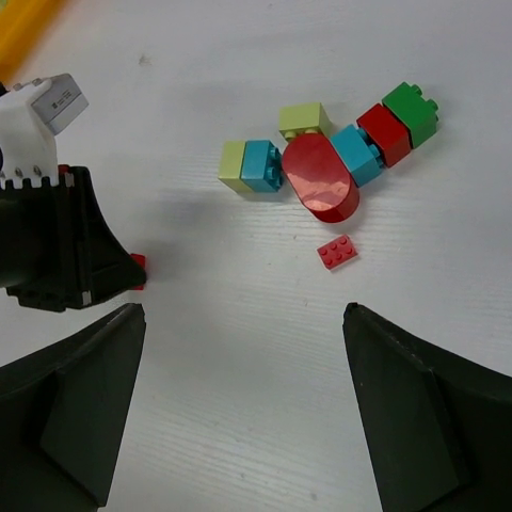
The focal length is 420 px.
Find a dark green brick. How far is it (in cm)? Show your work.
Pixel: (417, 112)
Edges: (397, 86), (431, 135)
Size in pixels = √((431 - 397)² + (135 - 86)²) = 60 px
True size ≈ 4.1 cm
Depth = focal length · true size / size in pixels = 420 · 4.1 / 60 = 28.7 cm
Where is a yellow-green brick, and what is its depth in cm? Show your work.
Pixel: (235, 148)
Edges: (229, 141), (235, 191)
Size in pixels = √((235 - 229)² + (191 - 141)²) = 50 px
True size ≈ 4.0 cm
Depth = focal length · true size / size in pixels = 420 · 4.0 / 50 = 33.6 cm
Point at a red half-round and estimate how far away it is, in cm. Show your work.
Pixel: (320, 178)
Edges: (295, 139), (345, 218)
Size in pixels = √((345 - 295)² + (218 - 139)²) = 93 px
True size ≈ 6.8 cm
Depth = focal length · true size / size in pixels = 420 · 6.8 / 93 = 30.7 cm
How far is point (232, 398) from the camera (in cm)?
32.2
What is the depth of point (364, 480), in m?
0.272
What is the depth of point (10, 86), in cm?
52.3
